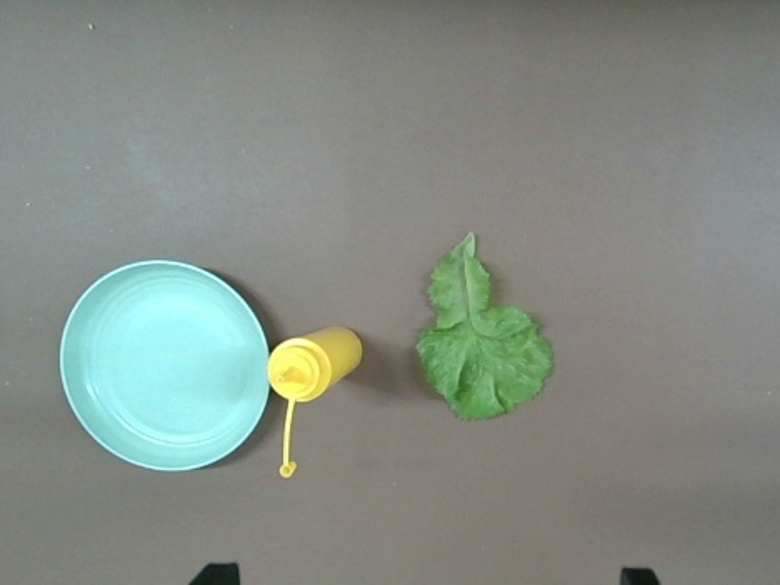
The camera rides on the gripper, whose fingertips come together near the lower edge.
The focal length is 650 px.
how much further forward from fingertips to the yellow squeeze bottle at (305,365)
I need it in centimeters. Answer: about 30.5cm
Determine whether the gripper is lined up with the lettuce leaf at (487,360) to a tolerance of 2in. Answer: yes
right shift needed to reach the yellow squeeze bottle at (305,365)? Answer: no
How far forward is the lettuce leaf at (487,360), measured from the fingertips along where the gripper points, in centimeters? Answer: about 44.2cm
